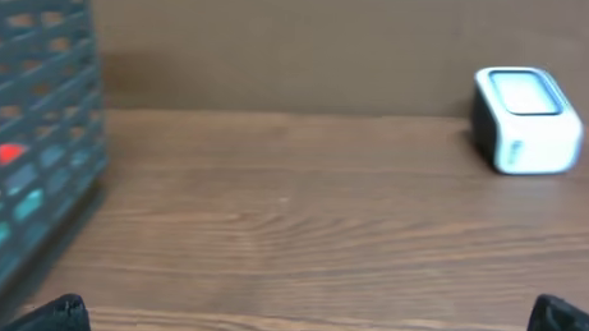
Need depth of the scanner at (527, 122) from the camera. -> 17.6 in
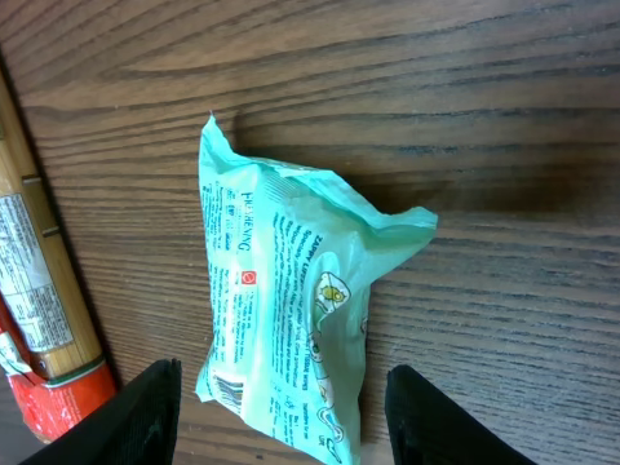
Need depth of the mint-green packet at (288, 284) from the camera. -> 4.9 in
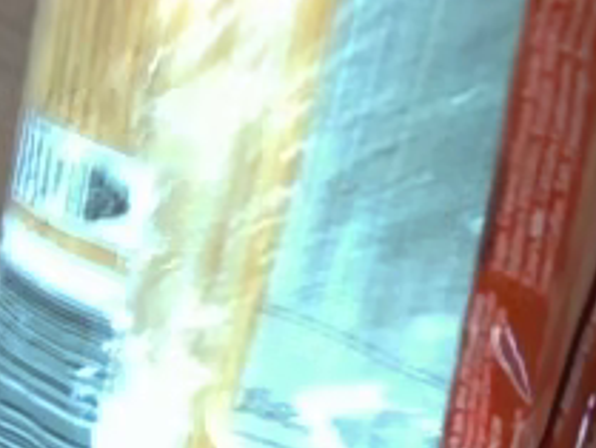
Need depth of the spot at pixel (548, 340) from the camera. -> 3.2 in
